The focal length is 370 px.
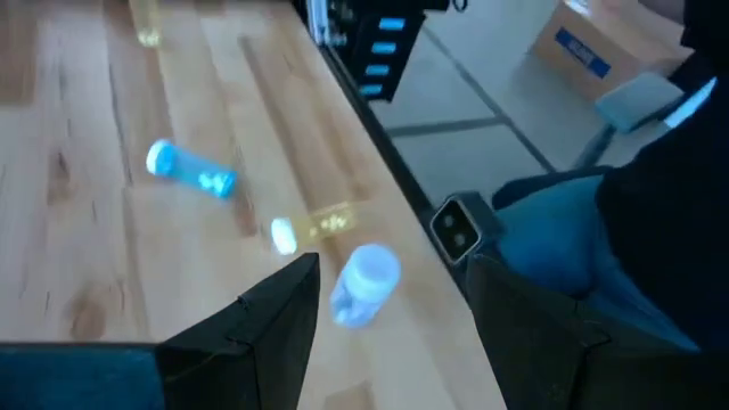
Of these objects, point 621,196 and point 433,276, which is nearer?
point 433,276

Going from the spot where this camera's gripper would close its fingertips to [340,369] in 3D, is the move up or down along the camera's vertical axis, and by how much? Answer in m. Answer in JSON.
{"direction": "down", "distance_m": 0.085}

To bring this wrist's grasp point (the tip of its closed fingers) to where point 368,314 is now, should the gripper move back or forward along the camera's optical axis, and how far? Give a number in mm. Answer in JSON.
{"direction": "forward", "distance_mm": 136}

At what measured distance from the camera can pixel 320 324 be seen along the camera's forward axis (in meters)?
0.251

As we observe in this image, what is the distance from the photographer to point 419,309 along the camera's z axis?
27.7cm

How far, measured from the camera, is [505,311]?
84 mm

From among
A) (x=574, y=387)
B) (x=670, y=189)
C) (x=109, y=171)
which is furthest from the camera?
(x=670, y=189)

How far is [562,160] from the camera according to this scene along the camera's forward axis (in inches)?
74.08

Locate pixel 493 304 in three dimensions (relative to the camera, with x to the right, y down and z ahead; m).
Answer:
(0.030, 0.023, 0.088)

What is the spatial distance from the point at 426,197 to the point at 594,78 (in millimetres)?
2639

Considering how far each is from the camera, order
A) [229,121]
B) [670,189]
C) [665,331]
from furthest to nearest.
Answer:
[665,331]
[670,189]
[229,121]

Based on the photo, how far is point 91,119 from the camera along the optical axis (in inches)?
11.90

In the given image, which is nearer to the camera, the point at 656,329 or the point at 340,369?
the point at 340,369

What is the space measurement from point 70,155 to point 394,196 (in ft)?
0.854

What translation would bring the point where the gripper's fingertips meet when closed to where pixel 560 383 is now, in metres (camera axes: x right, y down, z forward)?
(0.025, 0.012, -0.044)

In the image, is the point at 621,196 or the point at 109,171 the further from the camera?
the point at 621,196

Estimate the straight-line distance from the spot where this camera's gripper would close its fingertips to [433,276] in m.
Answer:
0.196

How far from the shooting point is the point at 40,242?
0.234 metres

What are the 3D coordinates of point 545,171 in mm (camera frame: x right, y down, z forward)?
(861, -177, 1777)

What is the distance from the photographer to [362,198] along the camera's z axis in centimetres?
32.7

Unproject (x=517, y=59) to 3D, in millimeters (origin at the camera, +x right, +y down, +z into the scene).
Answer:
(1015, -998, 2469)

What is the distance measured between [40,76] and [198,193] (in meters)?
0.183

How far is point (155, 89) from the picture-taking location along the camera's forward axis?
1.123 feet

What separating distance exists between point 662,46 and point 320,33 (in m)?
2.903

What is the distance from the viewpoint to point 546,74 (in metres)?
2.457

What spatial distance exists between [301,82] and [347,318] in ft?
0.884

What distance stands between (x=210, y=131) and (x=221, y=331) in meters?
0.304
